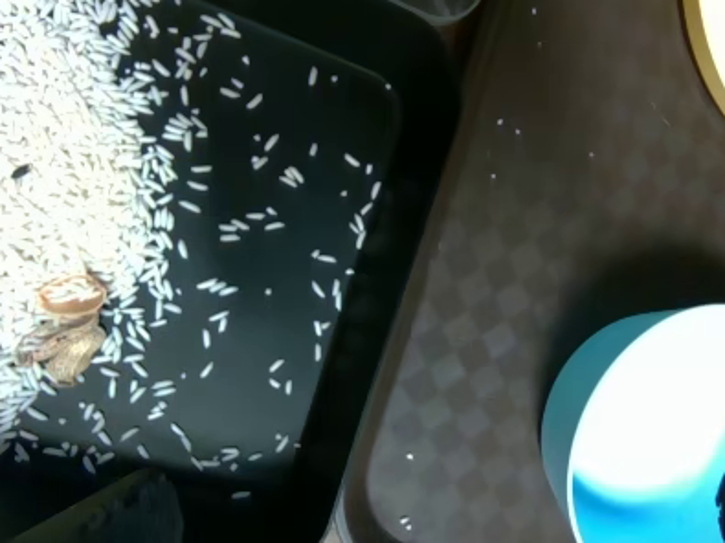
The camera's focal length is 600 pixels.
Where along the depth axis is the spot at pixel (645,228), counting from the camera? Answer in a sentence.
The estimated depth of the spot at pixel (645,228) from the camera is 248 mm.
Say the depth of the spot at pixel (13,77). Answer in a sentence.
Looking through the camera, the spot at pixel (13,77) is about 202 mm away.
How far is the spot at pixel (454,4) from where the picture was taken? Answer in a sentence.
As far as I can tell, the spot at pixel (454,4) is 217 mm from the camera.
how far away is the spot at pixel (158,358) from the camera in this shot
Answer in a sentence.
The camera sees the spot at pixel (158,358) at a depth of 217 mm.
